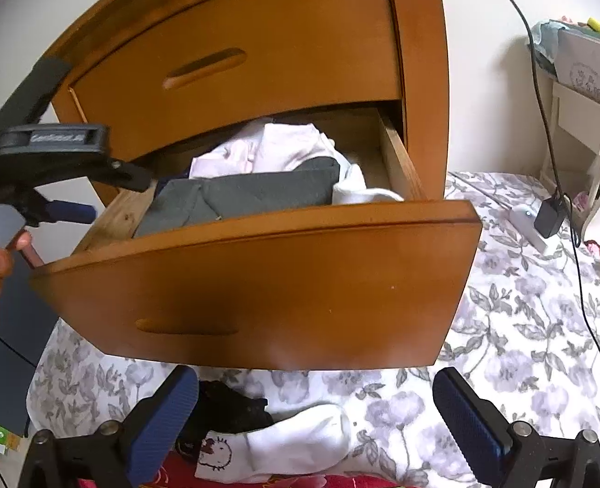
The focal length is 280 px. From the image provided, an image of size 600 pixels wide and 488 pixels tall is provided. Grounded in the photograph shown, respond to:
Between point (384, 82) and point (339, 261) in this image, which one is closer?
point (339, 261)

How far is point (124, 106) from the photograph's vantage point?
0.27 meters

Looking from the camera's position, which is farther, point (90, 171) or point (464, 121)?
point (464, 121)

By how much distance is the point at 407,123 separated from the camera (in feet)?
0.83

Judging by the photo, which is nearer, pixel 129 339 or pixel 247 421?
pixel 129 339

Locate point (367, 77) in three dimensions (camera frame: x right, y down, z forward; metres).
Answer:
(0.062, -0.165, 0.235)

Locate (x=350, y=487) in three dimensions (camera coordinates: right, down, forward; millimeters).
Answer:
(36, 176, 147)

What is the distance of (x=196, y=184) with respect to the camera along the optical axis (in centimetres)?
24.8

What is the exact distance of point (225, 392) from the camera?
0.949 ft

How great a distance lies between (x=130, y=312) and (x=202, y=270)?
9.9 cm

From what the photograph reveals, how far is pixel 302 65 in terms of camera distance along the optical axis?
0.24 m

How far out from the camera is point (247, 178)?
0.24 m

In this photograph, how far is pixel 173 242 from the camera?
0.14 meters

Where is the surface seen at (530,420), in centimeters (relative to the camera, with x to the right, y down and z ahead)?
(28.1, 20.1, 20.2)

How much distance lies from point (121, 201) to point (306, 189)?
0.875 feet

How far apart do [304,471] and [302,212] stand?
26.4 cm

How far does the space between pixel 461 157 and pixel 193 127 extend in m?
0.61

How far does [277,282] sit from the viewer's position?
0.14 meters

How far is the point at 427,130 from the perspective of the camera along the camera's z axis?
0.831 feet

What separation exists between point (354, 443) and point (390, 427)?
45mm

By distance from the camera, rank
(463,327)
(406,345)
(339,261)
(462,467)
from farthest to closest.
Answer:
1. (463,327)
2. (462,467)
3. (406,345)
4. (339,261)

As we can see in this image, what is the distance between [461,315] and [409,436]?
18.5cm

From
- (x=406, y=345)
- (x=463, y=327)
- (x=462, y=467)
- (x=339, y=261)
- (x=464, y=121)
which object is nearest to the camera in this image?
(x=339, y=261)
